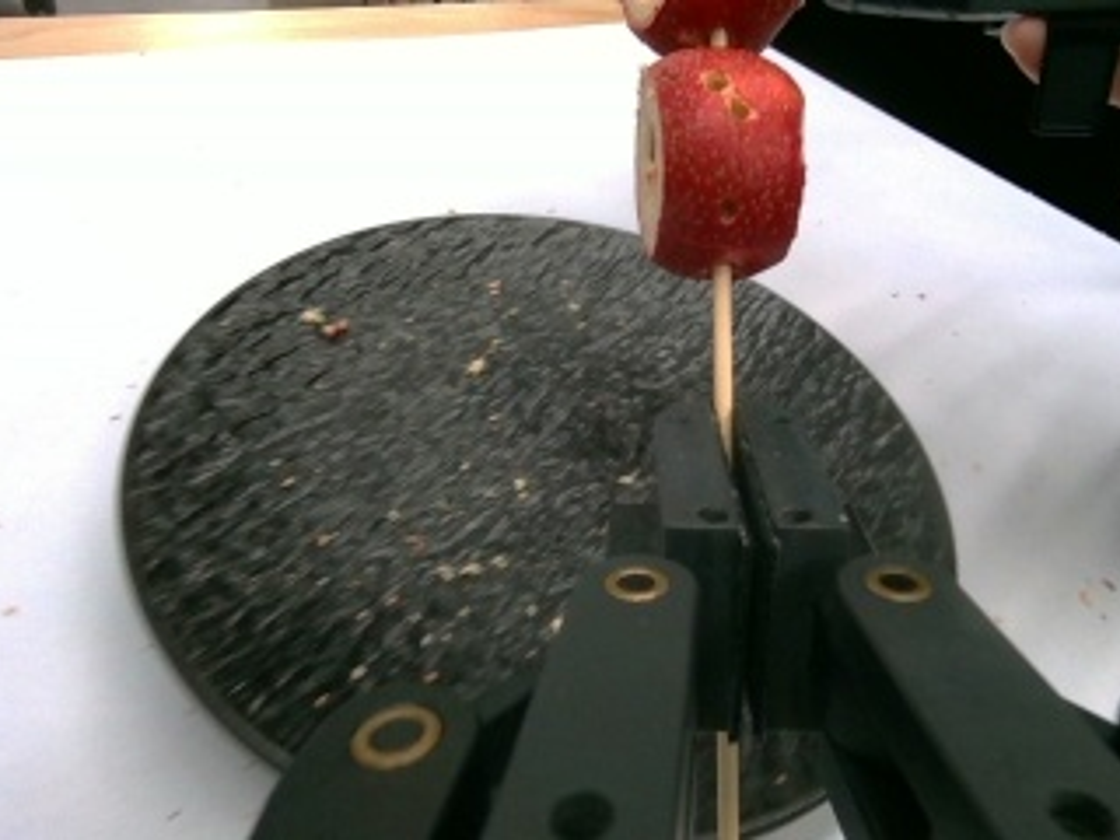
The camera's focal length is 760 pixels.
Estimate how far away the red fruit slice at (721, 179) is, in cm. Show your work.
Physical size ≈ 2.7 cm
Edges: (721, 50), (721, 264)
Size in the image = 264 - 50 = 214 px
Depth = focal length · physical size / size in the image = 760 · 2.7 / 214 = 9.6 cm
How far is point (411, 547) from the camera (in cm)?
17.9
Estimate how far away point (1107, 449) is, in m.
0.295
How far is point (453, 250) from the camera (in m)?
0.252
